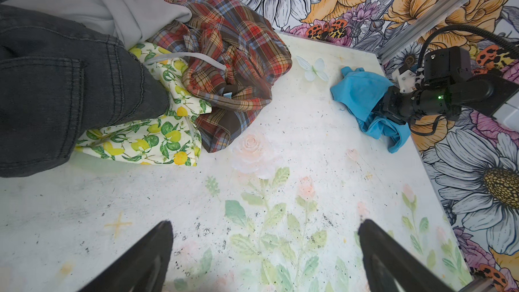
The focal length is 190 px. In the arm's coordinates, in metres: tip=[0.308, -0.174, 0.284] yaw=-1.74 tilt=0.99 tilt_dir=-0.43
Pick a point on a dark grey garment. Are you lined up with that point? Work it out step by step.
Dark grey garment: at (75, 84)
Going straight down, the gripper lands at: (204, 231)
Offset right in the image ≈ -0.163 m
Offset up in the image ≈ 0.129 m
Image right, in the arm's axes = (cos(yaw), sin(yaw)) = (cos(-1.74), sin(-1.74)) = (-0.168, -0.986)
Image up, in the arm's axes = (-sin(yaw), cos(yaw)) = (0.986, -0.168)
Move = offset right × image right + offset up × image up = -0.163 × (-0.168, -0.986) + 0.129 × (0.986, -0.168) = (0.155, 0.139) m
Target = tip + move = (0.308, -0.174) + (0.155, 0.139) = (0.463, -0.035) m
Length of the move = √(0.155² + 0.139²) = 0.208 m
Lined up (within 0.02 m)? 0.208 ≥ 0.02, so no
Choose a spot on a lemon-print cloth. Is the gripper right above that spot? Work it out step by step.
Lemon-print cloth: at (162, 140)
Going straight down, the gripper lands at: (204, 231)
Offset right in the image ≈ -0.088 m
Offset up in the image ≈ 0.131 m
Image right, in the arm's axes = (cos(yaw), sin(yaw)) = (cos(-1.74), sin(-1.74)) = (-0.168, -0.986)
Image up, in the arm's axes = (-sin(yaw), cos(yaw)) = (0.986, -0.168)
Move = offset right × image right + offset up × image up = -0.088 × (-0.168, -0.986) + 0.131 × (0.986, -0.168) = (0.144, 0.065) m
Target = tip + move = (0.308, -0.174) + (0.144, 0.065) = (0.452, -0.109) m
Length of the move = √(0.144² + 0.065²) = 0.158 m
Lined up (within 0.02 m)? 0.158 ≥ 0.02, so no
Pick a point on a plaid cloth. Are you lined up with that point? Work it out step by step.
Plaid cloth: at (227, 32)
Going straight down, the gripper lands at: (204, 231)
Offset right in the image ≈ -0.007 m, after correcting for the viewing angle (in raw pixels, the point is right of the landing spot)
Offset up in the image ≈ 0.367 m
Image right, in the arm's axes = (cos(yaw), sin(yaw)) = (cos(-1.74), sin(-1.74)) = (-0.168, -0.986)
Image up, in the arm's axes = (-sin(yaw), cos(yaw)) = (0.986, -0.168)
Move = offset right × image right + offset up × image up = -0.007 × (-0.168, -0.986) + 0.367 × (0.986, -0.168) = (0.363, -0.055) m
Target = tip + move = (0.308, -0.174) + (0.363, -0.055) = (0.671, -0.229) m
Length of the move = √(0.363² + (-0.055)²) = 0.367 m
Lined up (within 0.02 m)? 0.367 ≥ 0.02, so no
